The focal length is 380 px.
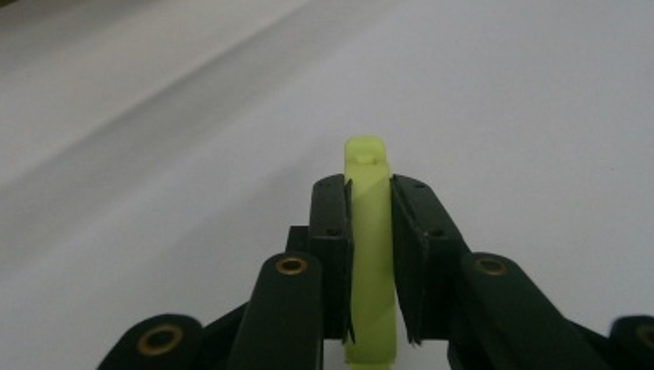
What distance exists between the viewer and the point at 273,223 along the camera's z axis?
5.76 inches

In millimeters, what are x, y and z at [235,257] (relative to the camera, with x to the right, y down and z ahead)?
(-34, 27, 139)

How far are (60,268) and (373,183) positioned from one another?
0.387 ft

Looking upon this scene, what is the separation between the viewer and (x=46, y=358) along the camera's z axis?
4.76 inches

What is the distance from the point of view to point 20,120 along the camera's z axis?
159mm

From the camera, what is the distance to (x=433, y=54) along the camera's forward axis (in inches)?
7.52

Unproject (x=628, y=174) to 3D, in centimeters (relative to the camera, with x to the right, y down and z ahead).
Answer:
(13.5, -0.5, 16.7)

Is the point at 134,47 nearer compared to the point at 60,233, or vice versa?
the point at 60,233

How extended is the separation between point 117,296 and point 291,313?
3.95 inches

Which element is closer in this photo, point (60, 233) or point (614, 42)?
point (60, 233)

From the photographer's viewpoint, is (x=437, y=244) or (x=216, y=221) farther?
(x=216, y=221)

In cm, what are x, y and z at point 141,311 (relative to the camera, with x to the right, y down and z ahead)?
(-6.4, 4.4, 12.9)

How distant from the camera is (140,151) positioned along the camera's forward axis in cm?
15.6

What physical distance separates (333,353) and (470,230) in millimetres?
74

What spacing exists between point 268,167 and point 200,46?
76 mm

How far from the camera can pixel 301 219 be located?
147mm

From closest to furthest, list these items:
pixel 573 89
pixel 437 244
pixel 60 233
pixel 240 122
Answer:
pixel 437 244, pixel 60 233, pixel 240 122, pixel 573 89

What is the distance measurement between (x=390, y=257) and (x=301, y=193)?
0.07 m

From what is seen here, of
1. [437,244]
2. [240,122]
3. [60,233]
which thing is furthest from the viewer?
[240,122]

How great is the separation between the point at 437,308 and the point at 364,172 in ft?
0.12

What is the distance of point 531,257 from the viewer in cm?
14.7

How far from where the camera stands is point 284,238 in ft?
0.47

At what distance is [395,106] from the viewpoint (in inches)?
6.89
